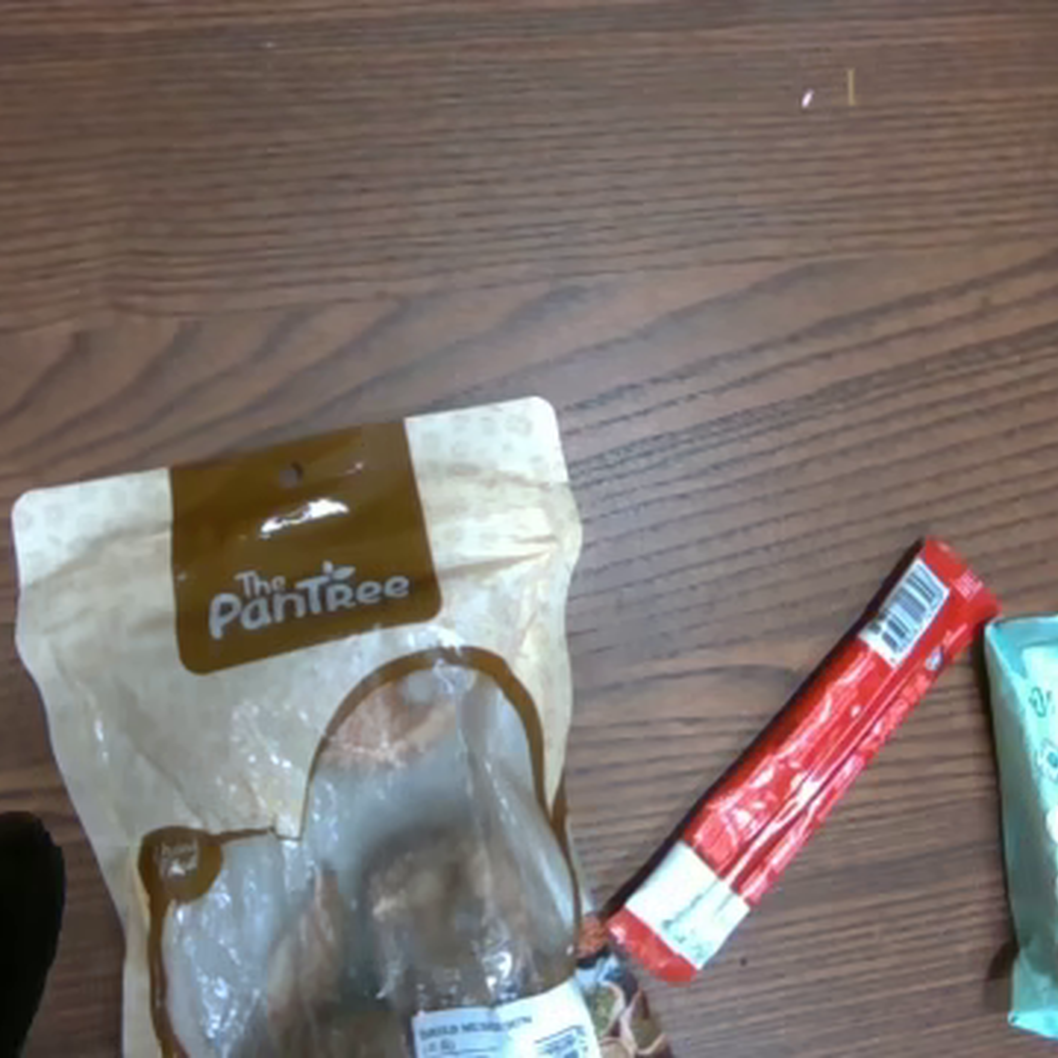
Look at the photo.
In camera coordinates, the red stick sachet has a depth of 28.6 centimeters.
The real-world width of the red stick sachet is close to 2.9 centimeters.
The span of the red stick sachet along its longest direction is 15.8 centimeters.
